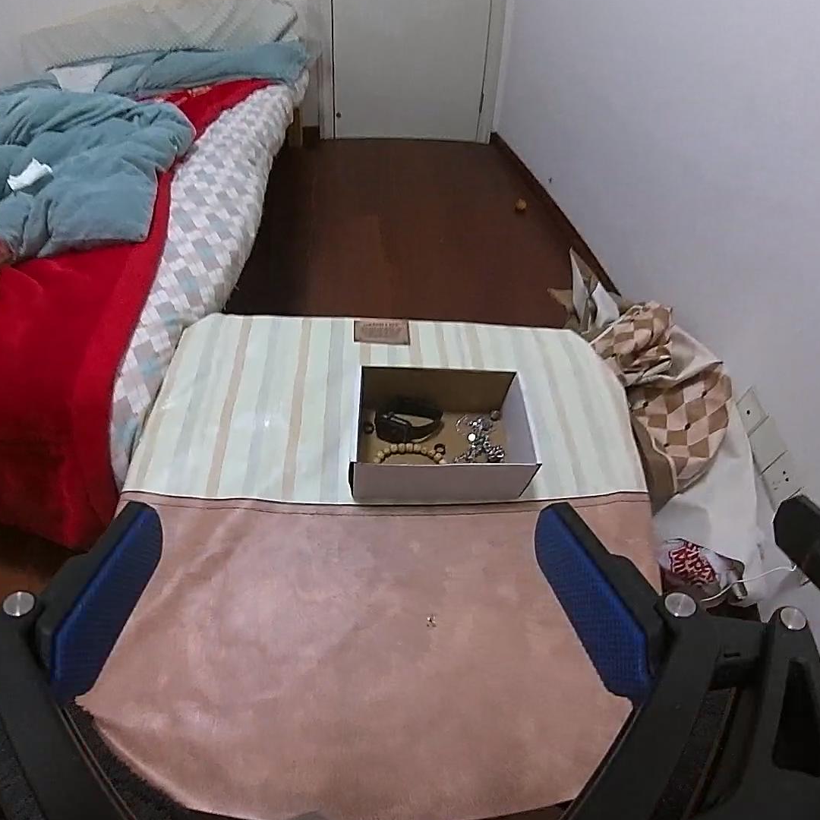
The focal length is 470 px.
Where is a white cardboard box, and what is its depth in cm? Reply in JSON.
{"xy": [443, 478], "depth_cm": 42.9}
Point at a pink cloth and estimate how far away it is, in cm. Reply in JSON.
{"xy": [355, 652], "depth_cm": 35.9}
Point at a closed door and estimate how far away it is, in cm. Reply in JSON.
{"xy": [409, 0], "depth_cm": 171.5}
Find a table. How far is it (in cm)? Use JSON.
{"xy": [264, 387], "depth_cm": 56.4}
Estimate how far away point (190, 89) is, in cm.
148.9
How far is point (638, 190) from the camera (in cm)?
111.1
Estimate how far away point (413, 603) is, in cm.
39.0
